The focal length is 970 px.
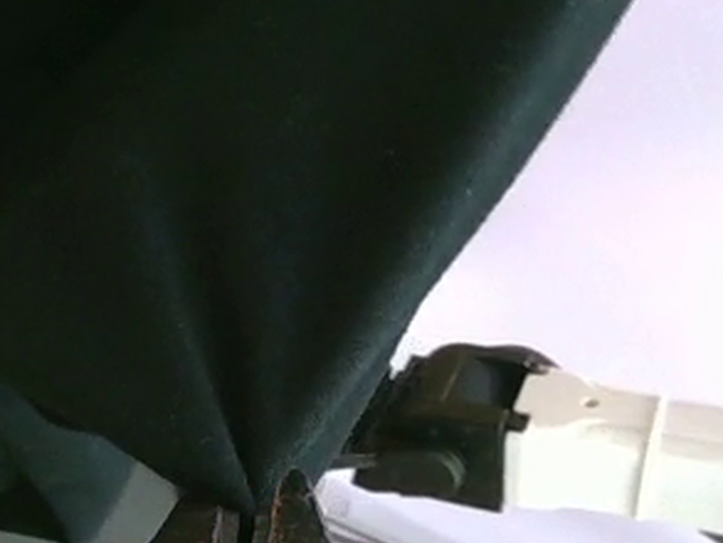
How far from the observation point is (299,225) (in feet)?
0.542

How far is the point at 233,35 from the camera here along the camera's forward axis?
0.574ft

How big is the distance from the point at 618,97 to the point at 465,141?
627 mm

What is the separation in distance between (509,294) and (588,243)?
8.0cm

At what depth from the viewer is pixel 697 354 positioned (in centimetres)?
80.2

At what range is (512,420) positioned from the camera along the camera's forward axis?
49.8cm

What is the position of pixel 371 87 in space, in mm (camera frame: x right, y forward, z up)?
(1, 175, 32)

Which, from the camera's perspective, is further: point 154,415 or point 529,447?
point 529,447

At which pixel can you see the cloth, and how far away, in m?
(188, 139), 0.167 m

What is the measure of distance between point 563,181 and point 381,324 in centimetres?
65.7

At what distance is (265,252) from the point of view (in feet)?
0.531

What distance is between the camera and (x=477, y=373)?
0.526 m

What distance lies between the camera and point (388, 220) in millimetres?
168

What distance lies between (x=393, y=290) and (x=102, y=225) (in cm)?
5.0

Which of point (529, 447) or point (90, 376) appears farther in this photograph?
point (529, 447)

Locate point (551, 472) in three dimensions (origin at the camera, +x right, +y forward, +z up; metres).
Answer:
(0.098, 0.500, -0.104)

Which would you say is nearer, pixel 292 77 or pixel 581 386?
pixel 292 77

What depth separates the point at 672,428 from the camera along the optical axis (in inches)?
19.07
